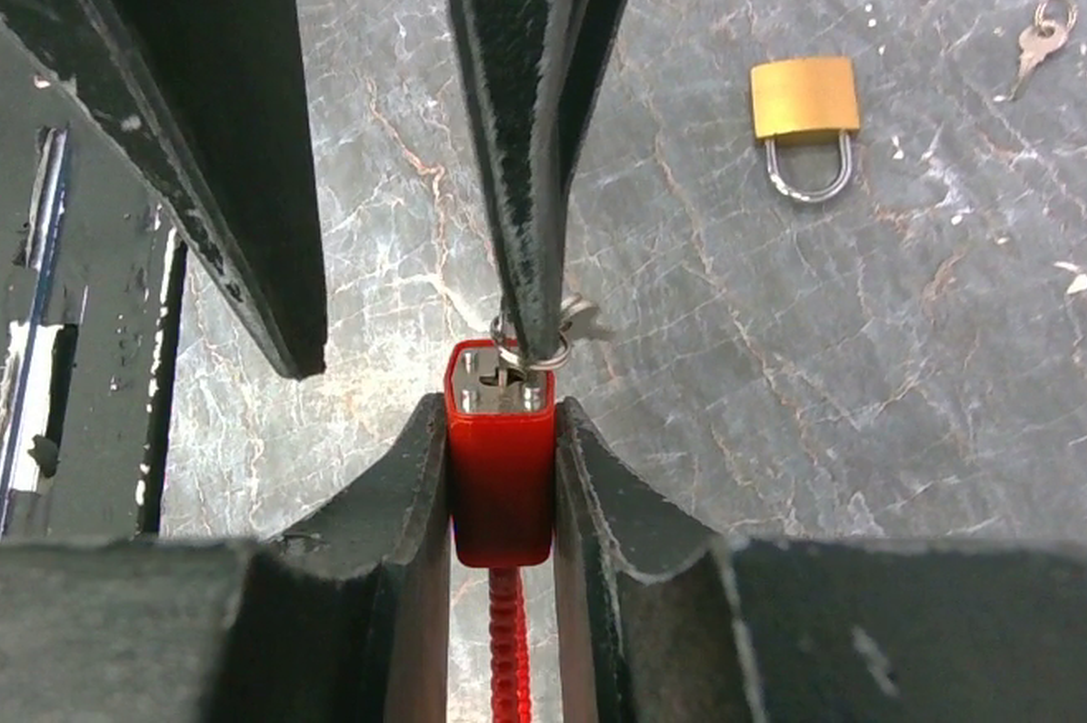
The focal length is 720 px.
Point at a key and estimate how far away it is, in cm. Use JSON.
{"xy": [1044, 37], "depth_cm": 26.6}
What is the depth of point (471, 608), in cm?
23.6
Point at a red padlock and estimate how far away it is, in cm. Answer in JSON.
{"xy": [499, 401], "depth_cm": 11.8}
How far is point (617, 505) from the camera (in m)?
0.09
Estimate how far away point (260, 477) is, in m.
0.26
